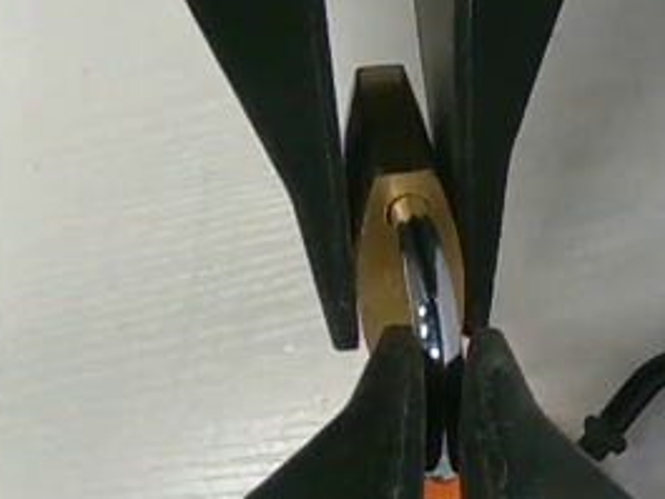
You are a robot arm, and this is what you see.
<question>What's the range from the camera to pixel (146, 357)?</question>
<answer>~25.0 centimetres</answer>
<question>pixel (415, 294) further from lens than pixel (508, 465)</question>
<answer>Yes</answer>
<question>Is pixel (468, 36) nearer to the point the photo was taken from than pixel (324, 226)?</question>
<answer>Yes</answer>
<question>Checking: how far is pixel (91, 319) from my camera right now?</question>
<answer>~25.7 centimetres</answer>
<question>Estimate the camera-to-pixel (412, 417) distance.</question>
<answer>~10.6 centimetres</answer>
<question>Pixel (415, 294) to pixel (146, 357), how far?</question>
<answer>~12.0 centimetres</answer>
